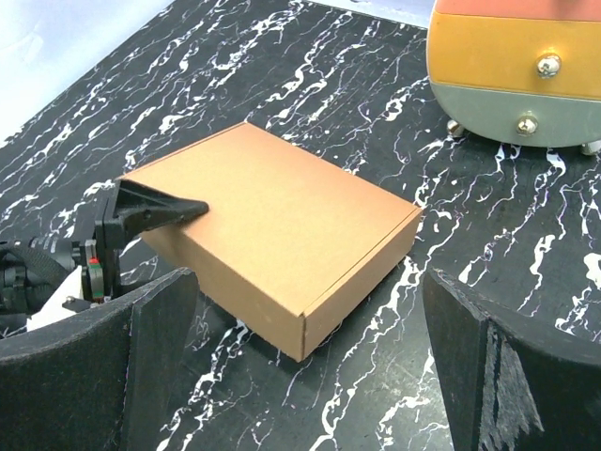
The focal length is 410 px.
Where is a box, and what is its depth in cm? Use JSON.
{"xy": [303, 234], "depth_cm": 37.2}
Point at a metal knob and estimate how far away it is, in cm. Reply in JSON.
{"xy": [550, 61], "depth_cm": 36.7}
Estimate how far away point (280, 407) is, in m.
0.391
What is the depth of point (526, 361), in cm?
7.4
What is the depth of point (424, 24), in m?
0.653
